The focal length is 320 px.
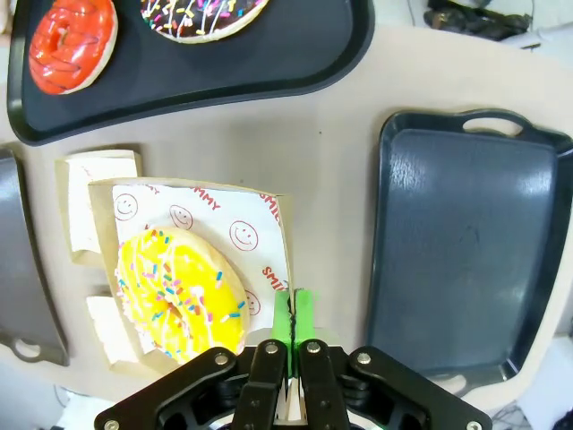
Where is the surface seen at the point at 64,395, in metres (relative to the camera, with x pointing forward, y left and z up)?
(0.611, 0.579, -0.447)

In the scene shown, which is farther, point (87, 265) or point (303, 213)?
point (87, 265)

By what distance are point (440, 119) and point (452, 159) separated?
5.4 centimetres

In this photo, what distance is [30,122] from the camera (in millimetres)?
347

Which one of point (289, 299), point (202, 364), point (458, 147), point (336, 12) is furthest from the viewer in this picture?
point (458, 147)

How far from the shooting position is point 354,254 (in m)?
0.38

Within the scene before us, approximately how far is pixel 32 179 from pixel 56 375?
16.25 inches

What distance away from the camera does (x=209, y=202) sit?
0.516 ft

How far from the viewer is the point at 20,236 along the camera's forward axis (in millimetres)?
398

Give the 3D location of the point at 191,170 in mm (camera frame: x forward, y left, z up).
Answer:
(359, 111, 60)

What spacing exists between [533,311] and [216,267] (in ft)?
1.56

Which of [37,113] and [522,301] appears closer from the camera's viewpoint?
[37,113]

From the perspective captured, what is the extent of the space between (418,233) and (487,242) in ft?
0.33

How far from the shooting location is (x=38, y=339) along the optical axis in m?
0.47

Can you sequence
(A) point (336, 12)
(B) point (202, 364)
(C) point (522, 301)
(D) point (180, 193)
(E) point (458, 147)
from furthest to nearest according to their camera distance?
(C) point (522, 301) → (E) point (458, 147) → (A) point (336, 12) → (D) point (180, 193) → (B) point (202, 364)

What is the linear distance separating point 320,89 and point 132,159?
0.23 meters

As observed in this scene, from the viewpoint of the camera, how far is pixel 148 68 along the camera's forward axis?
324mm

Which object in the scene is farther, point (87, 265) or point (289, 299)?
point (87, 265)

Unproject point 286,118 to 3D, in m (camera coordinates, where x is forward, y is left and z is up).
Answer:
(0.337, 0.000, 0.112)

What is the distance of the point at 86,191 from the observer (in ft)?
1.23

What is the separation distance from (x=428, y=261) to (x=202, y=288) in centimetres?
30.2

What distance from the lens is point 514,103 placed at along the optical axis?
0.31m

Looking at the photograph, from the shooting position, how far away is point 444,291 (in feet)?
1.25
